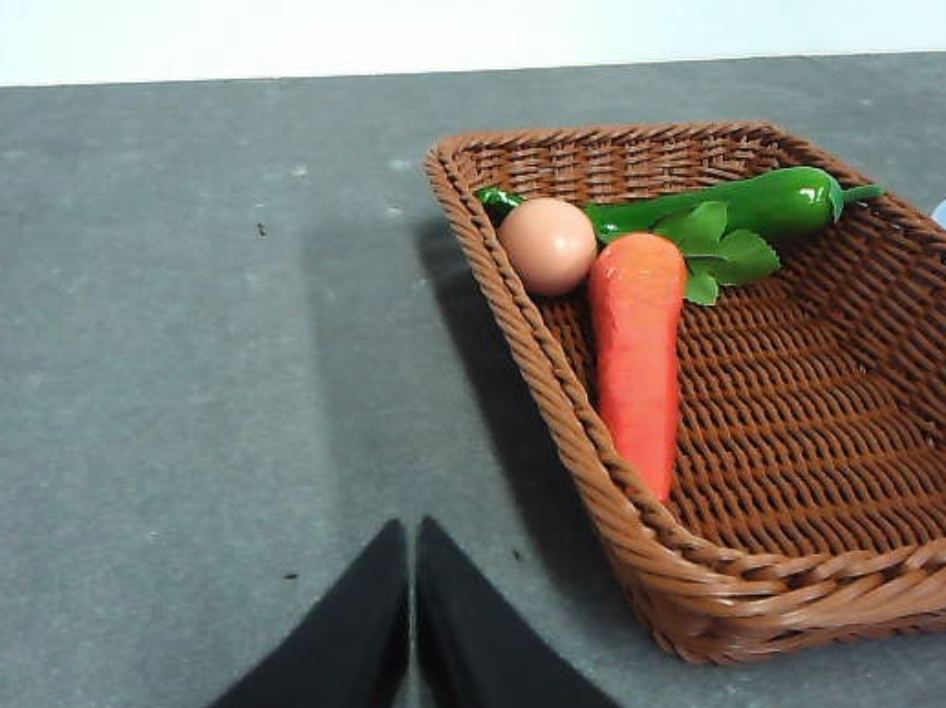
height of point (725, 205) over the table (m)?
0.055
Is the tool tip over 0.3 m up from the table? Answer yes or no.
No
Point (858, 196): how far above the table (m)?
0.062
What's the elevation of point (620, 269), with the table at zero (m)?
0.049
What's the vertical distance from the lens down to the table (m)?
0.211
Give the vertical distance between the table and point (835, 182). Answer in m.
0.064
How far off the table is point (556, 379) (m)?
0.061
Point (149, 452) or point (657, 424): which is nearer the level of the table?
point (149, 452)
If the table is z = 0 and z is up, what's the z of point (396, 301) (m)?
0.000
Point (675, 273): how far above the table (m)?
0.048
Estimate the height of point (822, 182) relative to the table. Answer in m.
0.064
